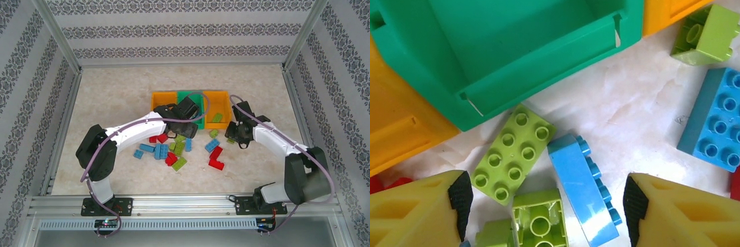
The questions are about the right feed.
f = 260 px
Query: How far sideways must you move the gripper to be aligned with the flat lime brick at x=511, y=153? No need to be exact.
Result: 24 mm to the left or so.
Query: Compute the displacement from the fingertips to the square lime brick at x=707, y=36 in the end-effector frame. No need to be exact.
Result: 97 mm to the right, 31 mm up and 88 mm forward in the hand's frame.
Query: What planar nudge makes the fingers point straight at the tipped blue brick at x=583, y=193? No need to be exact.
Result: Slide 22 mm to the right and 54 mm down.
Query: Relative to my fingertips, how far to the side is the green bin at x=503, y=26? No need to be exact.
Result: 31 mm to the left, more or less.
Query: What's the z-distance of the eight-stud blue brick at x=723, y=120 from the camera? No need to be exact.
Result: 173 mm or so.
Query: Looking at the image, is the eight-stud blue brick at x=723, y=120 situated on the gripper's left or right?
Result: For the eight-stud blue brick at x=723, y=120, it's right.
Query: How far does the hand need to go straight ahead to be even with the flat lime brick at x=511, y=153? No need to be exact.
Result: 70 mm along the approach axis.
